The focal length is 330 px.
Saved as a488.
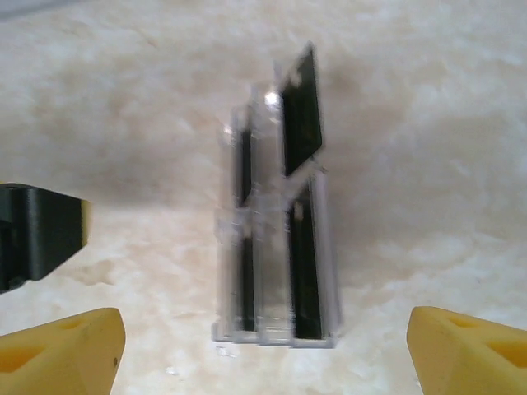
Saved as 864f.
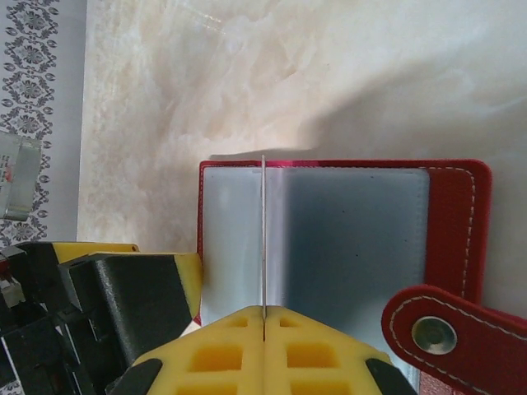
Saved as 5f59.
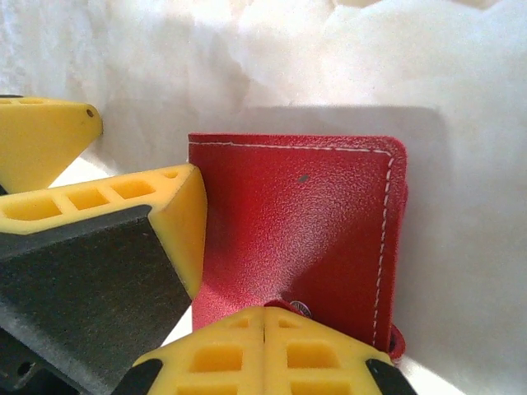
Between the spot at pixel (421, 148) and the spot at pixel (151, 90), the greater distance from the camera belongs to the spot at pixel (151, 90).
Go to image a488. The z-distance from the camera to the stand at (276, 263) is 29.2cm.
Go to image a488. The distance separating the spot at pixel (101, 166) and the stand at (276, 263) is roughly 24.8cm.
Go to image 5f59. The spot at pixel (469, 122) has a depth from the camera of 7.1cm.
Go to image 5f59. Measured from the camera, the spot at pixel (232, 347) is 7.1cm away.
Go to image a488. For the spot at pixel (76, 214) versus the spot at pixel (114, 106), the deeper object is the spot at pixel (114, 106).
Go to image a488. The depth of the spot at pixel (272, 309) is 28.0cm.
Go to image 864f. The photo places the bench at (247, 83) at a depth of 18.4cm.
